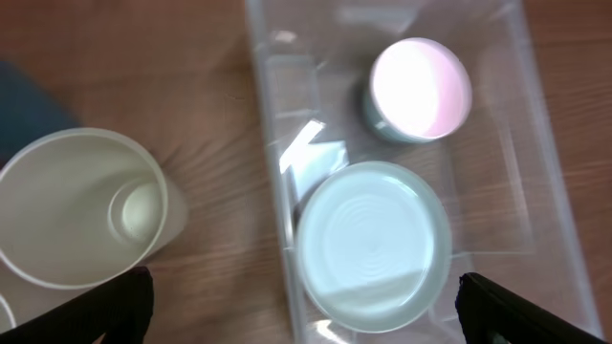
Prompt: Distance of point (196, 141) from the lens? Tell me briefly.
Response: Maybe 14.1 inches.

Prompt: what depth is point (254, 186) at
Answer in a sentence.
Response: That's 14.4 inches.

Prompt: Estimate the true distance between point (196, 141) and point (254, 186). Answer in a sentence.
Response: That's roughly 3.3 inches.

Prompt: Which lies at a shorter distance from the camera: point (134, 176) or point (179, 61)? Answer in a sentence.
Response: Point (134, 176) is nearer.

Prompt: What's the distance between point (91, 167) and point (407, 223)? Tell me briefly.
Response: 13.0 inches or so.

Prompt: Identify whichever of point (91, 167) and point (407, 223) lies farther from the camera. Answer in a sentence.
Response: Point (407, 223) is further away.

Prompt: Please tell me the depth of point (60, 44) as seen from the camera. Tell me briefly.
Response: Around 13.4 inches.

